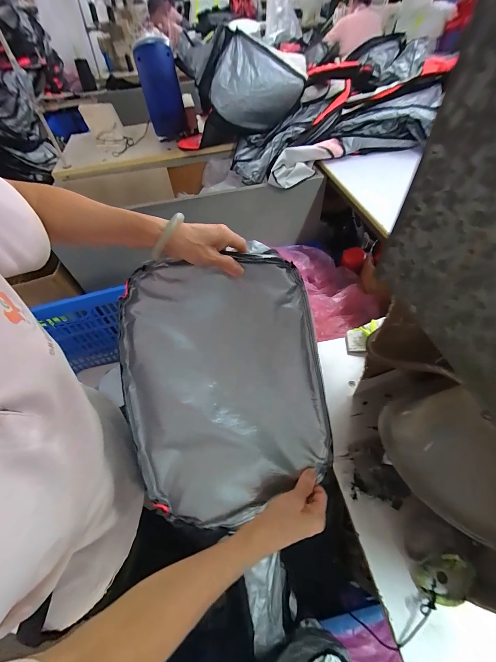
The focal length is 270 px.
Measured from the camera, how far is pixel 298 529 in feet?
1.103

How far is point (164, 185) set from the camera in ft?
4.349

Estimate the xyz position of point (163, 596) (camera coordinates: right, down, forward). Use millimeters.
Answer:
(-87, 271, 272)

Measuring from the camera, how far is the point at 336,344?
0.694 metres

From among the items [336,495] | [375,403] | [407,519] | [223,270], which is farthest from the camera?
[336,495]

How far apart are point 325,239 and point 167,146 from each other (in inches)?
36.15

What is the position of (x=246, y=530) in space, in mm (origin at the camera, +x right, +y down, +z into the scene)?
(-1, 255, 341)

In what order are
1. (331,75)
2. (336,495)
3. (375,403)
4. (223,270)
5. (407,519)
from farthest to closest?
(331,75)
(336,495)
(375,403)
(407,519)
(223,270)

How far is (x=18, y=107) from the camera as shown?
122.9 centimetres

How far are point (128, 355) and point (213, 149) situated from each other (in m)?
1.199

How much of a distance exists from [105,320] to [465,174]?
1.353m

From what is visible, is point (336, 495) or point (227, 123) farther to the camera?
point (227, 123)

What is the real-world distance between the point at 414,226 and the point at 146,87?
1.491m

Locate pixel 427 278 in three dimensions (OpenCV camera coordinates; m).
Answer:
(0.168, -0.049, 0.249)

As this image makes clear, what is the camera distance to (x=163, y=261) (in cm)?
38.8

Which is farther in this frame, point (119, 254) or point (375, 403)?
point (119, 254)

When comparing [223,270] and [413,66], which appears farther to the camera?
[413,66]

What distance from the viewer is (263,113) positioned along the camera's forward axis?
110.0 centimetres

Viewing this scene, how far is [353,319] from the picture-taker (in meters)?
0.998

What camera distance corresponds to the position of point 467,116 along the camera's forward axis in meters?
0.174

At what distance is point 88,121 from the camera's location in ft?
4.202

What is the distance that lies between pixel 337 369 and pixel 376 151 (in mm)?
1028

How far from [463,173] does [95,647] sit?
478mm
